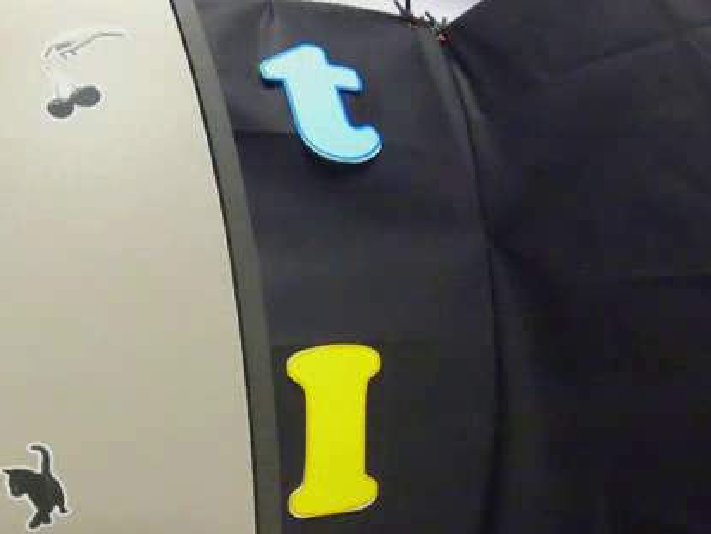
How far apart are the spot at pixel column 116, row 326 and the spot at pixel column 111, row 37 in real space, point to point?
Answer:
25.4 centimeters.
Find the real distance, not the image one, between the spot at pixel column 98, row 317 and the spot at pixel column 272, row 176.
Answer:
67.6 centimeters.
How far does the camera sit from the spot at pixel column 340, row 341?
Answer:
94.3 centimeters.
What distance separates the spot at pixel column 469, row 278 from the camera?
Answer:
109.6 centimeters.
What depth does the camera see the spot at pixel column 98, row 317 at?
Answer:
31.7 centimeters.
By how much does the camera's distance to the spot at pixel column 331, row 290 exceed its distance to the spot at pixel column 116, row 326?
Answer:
63.4 centimeters.
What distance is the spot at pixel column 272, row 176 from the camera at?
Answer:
95.8 centimeters.
